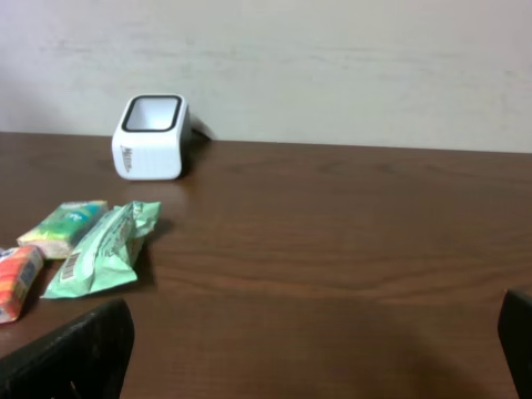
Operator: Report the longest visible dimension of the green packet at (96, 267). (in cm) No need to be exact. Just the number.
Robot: 11
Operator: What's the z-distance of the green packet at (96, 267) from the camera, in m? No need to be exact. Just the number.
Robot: 0.30
